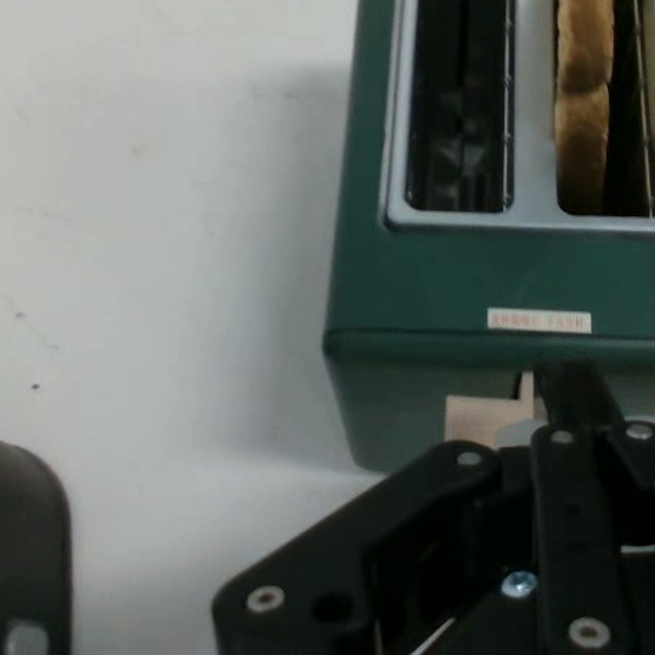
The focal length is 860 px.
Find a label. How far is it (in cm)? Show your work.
Pixel: (500, 318)
Opposite edges: (487, 318), (590, 323)
Span in the image = √((590 - 487)² + (323 - 318)²) = 103 px
True span ≈ 3.0 cm
Distance from the camera = focal length × true span / span in the image = 860 × 3.0 / 103 = 25.0 cm
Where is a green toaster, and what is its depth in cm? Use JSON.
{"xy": [469, 281], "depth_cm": 25.8}
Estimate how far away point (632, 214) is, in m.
0.302
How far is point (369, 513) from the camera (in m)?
0.129
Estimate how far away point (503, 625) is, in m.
0.104
